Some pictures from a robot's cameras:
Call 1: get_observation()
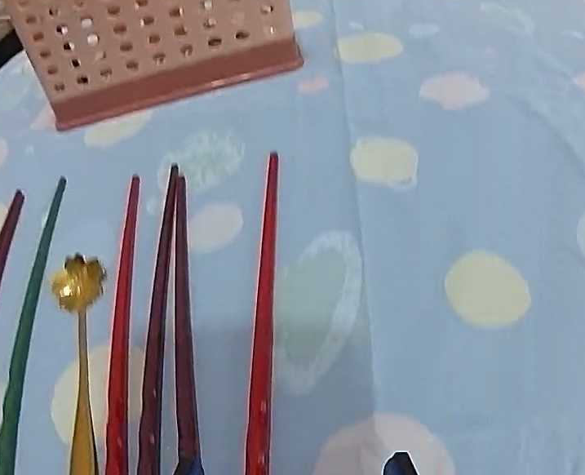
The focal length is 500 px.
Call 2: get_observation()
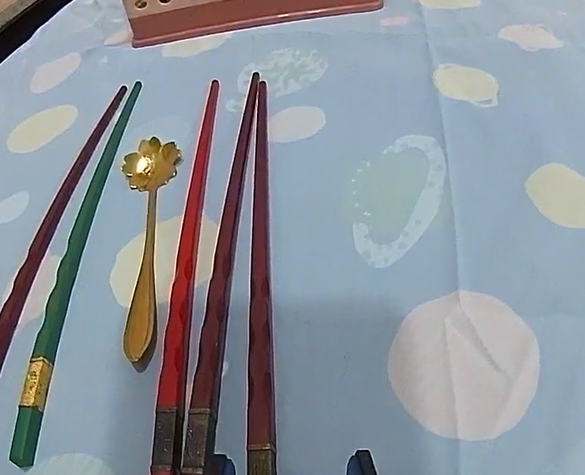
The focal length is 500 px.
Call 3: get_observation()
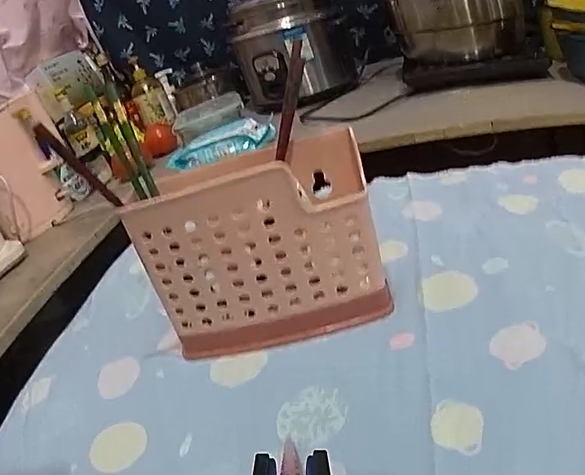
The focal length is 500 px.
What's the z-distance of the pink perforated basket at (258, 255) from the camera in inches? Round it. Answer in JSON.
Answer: {"answer_in": 15}
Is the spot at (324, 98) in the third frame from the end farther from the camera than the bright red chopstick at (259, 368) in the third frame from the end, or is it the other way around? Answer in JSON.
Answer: {"answer": "spot at (324, 98) in the third frame from the end"}
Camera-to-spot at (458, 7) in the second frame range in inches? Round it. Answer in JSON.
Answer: {"answer_in": 13}
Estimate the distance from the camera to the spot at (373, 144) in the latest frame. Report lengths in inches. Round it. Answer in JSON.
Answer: {"answer_in": 29}
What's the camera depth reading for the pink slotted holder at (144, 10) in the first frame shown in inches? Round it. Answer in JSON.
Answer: {"answer_in": 12}
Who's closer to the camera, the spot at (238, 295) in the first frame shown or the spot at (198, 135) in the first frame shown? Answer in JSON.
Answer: {"answer": "spot at (238, 295) in the first frame shown"}
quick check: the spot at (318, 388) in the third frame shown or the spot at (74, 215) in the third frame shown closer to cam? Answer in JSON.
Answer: {"answer": "spot at (318, 388) in the third frame shown"}
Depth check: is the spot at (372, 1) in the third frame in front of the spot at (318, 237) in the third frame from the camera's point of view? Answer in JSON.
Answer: {"answer": false}
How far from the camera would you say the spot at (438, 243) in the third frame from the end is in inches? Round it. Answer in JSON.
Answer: {"answer_in": 8}
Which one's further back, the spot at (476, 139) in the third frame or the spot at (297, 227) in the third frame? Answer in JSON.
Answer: {"answer": "spot at (476, 139) in the third frame"}
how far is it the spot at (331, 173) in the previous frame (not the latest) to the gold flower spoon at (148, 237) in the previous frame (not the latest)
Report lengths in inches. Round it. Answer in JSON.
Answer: {"answer_in": 3}
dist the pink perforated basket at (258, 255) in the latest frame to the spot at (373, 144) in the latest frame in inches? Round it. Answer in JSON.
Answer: {"answer_in": 17}
